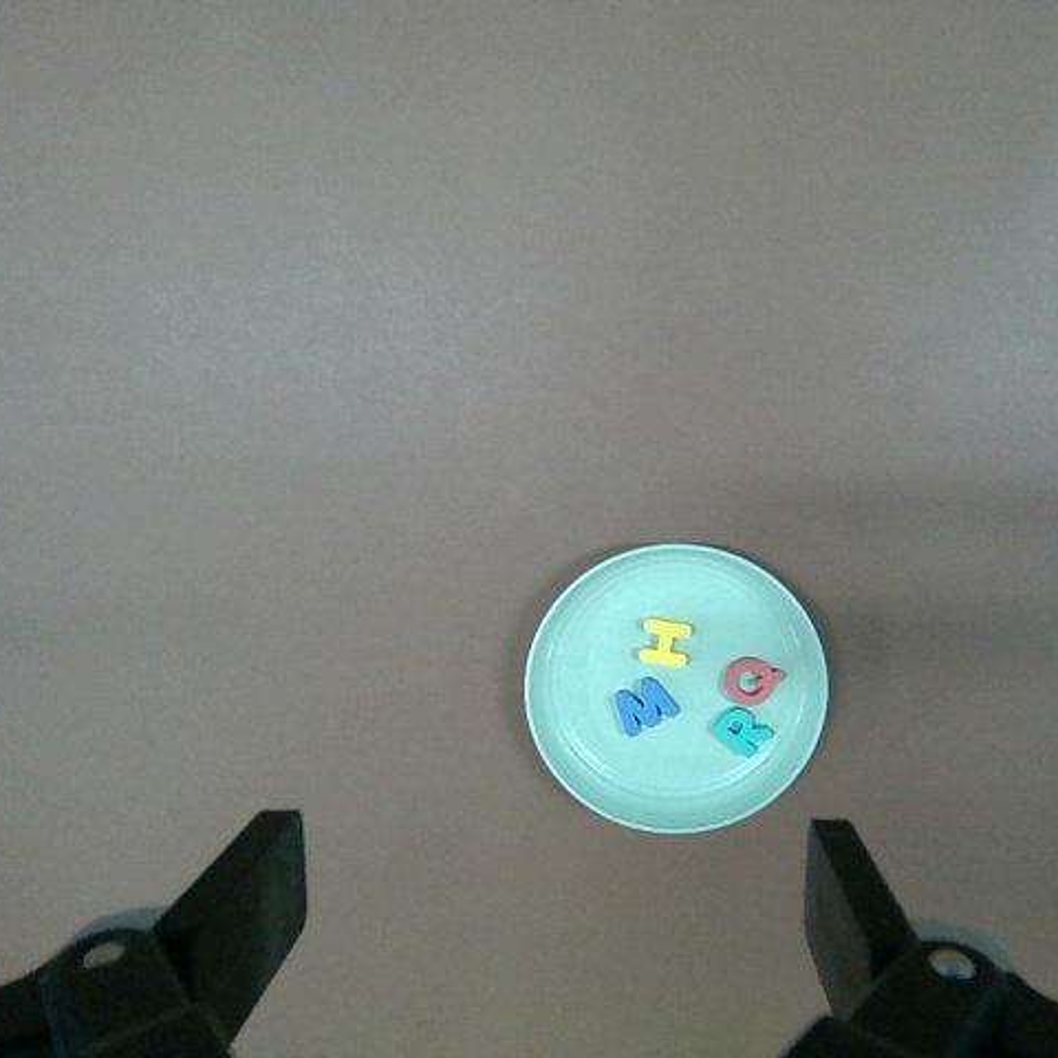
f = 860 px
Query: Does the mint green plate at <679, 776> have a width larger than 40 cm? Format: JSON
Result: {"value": false}
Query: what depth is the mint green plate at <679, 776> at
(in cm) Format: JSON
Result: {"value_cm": 59.1}
